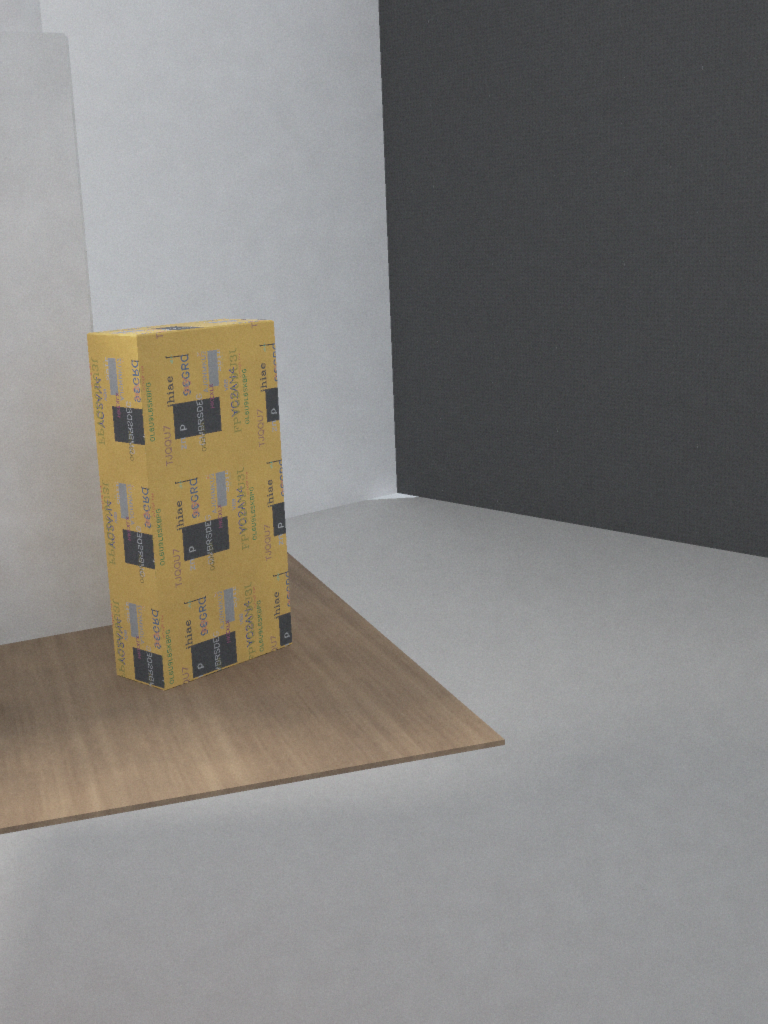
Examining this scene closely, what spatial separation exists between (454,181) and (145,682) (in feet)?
15.049

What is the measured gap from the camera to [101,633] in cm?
73.9

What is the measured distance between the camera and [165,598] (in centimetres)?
63.4

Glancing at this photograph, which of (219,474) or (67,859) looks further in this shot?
(67,859)

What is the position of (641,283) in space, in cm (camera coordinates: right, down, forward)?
(89.1, -79.1, 446.0)

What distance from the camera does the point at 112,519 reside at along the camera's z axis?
642 millimetres

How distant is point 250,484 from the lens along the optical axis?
667 millimetres

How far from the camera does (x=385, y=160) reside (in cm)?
526.4

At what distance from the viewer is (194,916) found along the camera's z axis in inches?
85.72

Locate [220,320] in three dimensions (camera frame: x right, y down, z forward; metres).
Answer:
(-0.086, -0.101, 0.677)

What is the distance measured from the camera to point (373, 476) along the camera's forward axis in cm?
546.1

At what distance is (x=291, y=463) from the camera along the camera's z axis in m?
5.144

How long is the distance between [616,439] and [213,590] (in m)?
4.117

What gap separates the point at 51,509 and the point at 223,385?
0.483ft

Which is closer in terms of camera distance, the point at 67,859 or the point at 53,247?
the point at 53,247

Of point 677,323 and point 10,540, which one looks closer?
point 10,540

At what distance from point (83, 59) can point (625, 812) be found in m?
3.130
